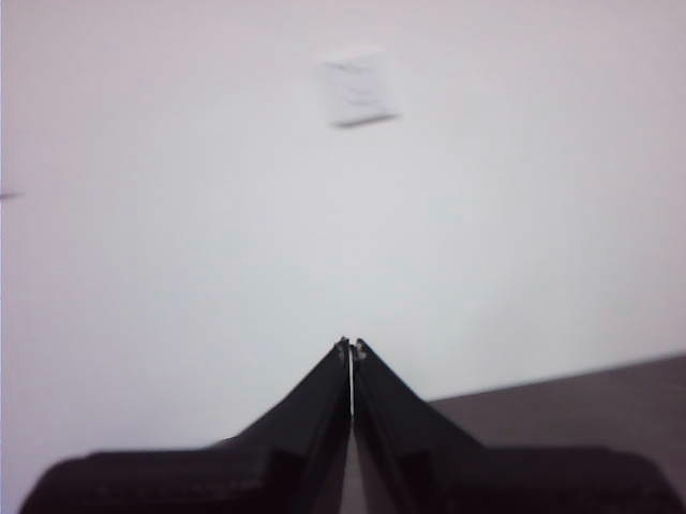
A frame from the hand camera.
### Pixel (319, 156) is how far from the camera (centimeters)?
75.8 cm.

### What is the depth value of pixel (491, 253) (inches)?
It's 30.6 in away.

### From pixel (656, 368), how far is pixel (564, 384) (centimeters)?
Somewhere around 14.7 cm.

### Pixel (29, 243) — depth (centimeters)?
Looks like 75.6 cm.

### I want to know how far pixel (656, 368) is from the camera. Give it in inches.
Close to 30.8 in.

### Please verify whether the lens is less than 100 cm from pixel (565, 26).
Yes.

